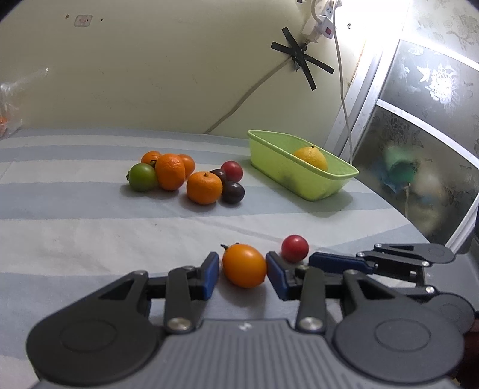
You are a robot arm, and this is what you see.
Which of the orange tomato at (243,264) or the orange fruit at (203,185) would a ball rolled straight from the camera at constant speed hit first, if aimed at each in turn? the orange tomato
If a pan meant to centre the striped cloth at (75,229) went the right way but far too far, which edge of the view would the striped cloth at (75,229) drift toward, right or left? right
If you cropped rows off the bottom of the photo one at a time, which of the orange tomato at (243,264) or the orange fruit at (203,185) would disappear first? the orange tomato
Turning the photo upside down by spinning it 180 degrees, on which side would the striped cloth at (75,229) appear, left or right? right
